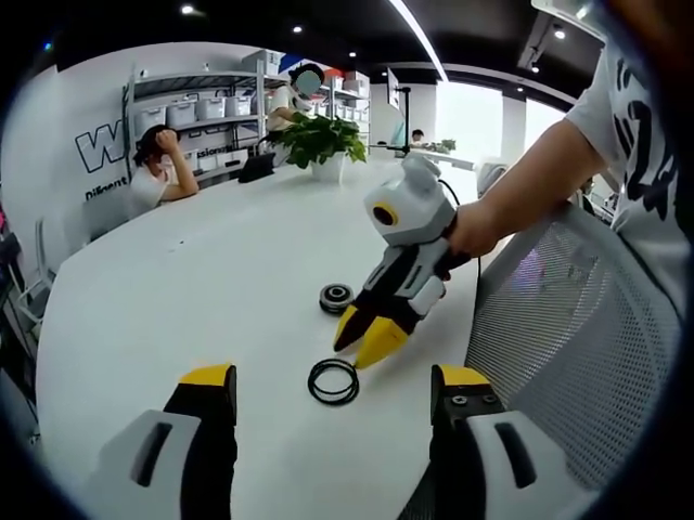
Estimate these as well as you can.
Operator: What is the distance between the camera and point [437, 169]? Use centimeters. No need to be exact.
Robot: 19
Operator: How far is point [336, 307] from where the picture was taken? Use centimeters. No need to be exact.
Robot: 26
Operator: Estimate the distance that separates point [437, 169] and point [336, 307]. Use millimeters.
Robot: 183
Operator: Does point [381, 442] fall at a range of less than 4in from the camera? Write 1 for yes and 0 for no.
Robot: 0
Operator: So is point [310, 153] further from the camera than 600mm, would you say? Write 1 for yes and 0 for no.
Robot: 1
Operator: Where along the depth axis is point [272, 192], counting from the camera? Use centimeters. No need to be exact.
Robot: 79
